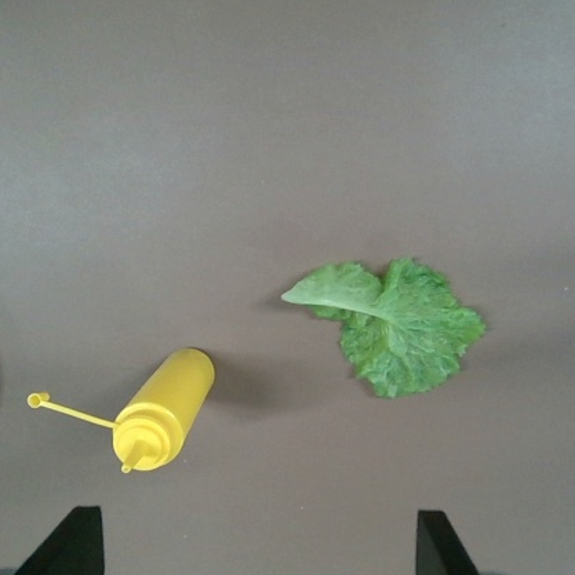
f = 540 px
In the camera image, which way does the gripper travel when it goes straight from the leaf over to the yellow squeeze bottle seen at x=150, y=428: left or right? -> Left.
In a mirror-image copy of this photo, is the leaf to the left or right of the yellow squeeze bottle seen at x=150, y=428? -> Left.
